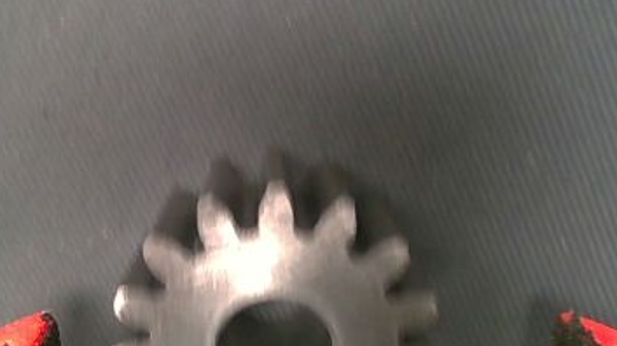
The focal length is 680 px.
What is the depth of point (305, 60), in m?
0.103
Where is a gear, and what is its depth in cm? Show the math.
Pixel: (287, 266)
Opposite edges: (149, 336), (409, 336)
Span in pixels = 409 − 149 = 260 px
True span ≈ 3.4 cm
Distance = focal length × true span ÷ span in pixels = 680 × 3.4 ÷ 260 = 8.9 cm
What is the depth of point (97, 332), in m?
0.113
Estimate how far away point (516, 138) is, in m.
0.105
